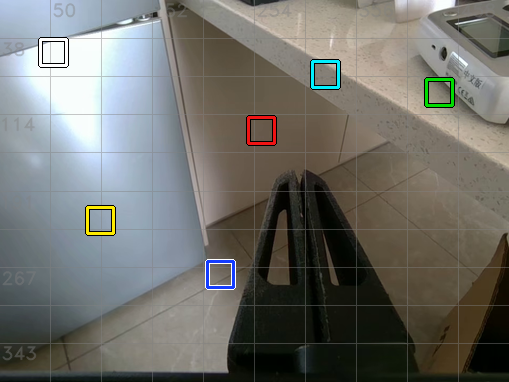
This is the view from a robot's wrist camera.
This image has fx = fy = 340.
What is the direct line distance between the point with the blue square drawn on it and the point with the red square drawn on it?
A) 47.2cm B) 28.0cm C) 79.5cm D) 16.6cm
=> A) 47.2cm
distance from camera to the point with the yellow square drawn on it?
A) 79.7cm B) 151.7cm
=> A) 79.7cm
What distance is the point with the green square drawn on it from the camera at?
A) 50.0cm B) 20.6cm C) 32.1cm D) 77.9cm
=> C) 32.1cm
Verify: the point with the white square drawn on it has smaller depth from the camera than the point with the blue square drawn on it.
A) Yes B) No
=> A) Yes
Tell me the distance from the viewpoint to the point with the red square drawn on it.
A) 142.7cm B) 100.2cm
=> B) 100.2cm
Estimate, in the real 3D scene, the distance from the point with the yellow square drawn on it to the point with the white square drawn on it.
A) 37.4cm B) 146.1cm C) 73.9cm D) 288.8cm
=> A) 37.4cm
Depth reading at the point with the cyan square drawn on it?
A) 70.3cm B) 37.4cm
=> B) 37.4cm
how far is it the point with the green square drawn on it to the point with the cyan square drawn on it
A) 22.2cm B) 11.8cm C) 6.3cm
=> B) 11.8cm
